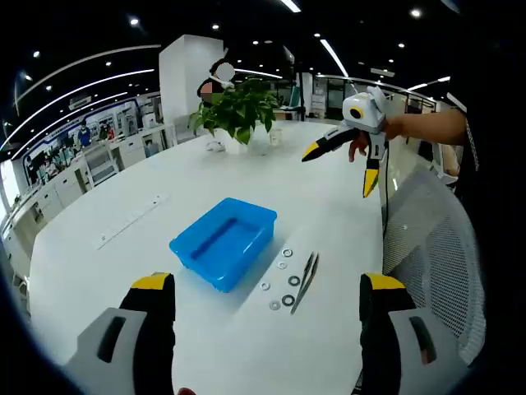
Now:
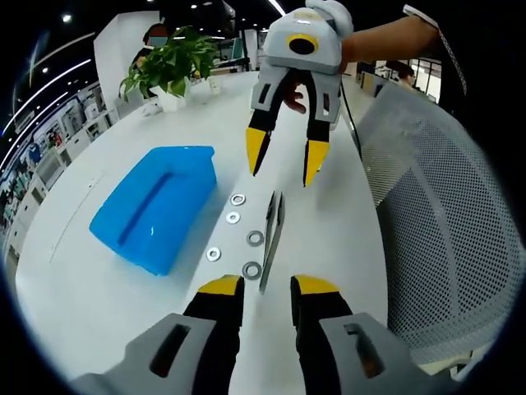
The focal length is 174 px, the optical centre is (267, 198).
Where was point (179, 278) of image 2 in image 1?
[236, 297]
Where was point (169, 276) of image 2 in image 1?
[229, 294]
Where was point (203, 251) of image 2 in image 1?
[257, 282]
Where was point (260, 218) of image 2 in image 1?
[300, 268]
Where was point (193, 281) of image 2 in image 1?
[246, 301]
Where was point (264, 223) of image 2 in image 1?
[302, 272]
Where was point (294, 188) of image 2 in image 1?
[327, 252]
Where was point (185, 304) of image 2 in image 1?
[237, 313]
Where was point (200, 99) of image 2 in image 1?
[259, 147]
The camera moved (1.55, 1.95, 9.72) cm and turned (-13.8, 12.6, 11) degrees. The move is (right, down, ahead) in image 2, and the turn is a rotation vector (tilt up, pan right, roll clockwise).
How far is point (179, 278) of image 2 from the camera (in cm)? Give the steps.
Same point in image 1: (236, 297)
Lens distortion: too large to triangulate
Depth by eye ≈ 14.6 cm
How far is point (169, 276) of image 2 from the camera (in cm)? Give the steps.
Same point in image 1: (229, 294)
Lens distortion: too large to triangulate
Depth by eye ≈ 14.7 cm
